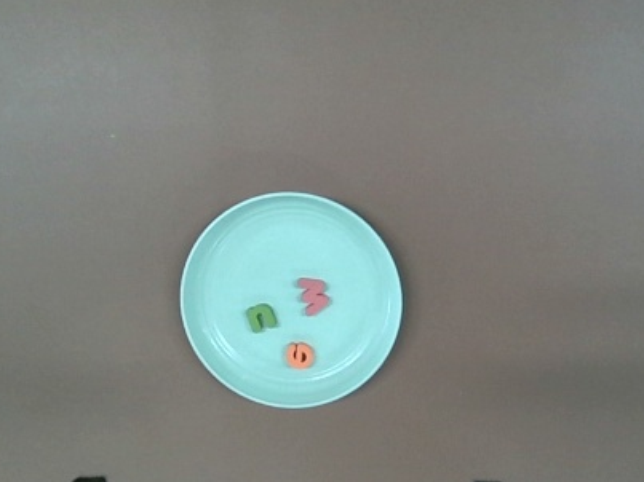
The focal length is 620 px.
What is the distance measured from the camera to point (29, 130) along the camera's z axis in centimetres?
57.0

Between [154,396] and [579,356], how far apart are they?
15.94 inches

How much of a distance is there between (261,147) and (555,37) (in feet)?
0.881

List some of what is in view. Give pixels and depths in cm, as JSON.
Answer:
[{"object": "green plate", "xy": [230, 268], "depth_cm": 56.7}]

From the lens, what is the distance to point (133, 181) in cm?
56.9

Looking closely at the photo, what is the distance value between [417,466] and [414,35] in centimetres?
39.8

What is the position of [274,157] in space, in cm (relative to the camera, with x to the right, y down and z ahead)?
(-4.2, -7.4, 55.7)

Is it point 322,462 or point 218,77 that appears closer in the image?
point 218,77

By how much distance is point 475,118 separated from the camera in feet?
1.768

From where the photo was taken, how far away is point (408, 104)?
1.777ft

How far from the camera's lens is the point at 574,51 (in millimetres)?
525

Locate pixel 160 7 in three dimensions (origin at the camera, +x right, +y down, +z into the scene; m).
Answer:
(-0.139, -0.202, 0.546)

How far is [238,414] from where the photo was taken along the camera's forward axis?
593mm

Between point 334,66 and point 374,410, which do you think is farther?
point 374,410

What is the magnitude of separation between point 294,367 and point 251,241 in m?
0.124

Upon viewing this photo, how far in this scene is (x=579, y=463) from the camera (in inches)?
22.54

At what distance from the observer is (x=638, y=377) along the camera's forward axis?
1.829 feet

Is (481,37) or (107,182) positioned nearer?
(481,37)
